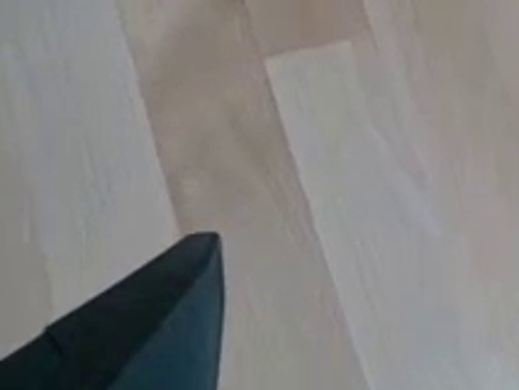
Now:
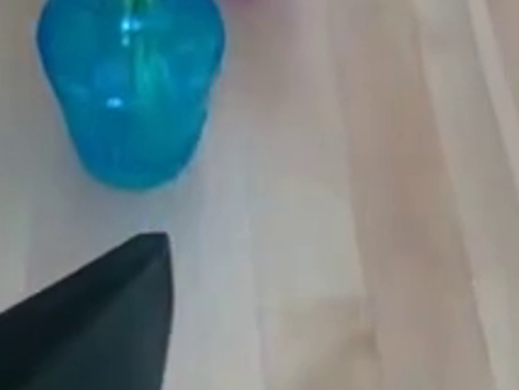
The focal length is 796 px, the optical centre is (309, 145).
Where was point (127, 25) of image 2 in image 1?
out of view
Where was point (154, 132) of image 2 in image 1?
out of view
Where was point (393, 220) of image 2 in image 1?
out of view
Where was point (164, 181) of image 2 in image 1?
out of view
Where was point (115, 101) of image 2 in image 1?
out of view
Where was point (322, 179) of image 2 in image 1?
out of view
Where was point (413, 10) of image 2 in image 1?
out of view
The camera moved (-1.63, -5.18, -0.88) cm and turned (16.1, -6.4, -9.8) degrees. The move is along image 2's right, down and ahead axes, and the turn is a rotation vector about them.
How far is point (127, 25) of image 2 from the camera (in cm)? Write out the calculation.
Same point in image 1: out of view, so can't triangulate
Depth ≈ 28.4 cm
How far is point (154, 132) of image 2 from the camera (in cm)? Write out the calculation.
Same point in image 1: out of view, so can't triangulate
Depth ≈ 30.7 cm
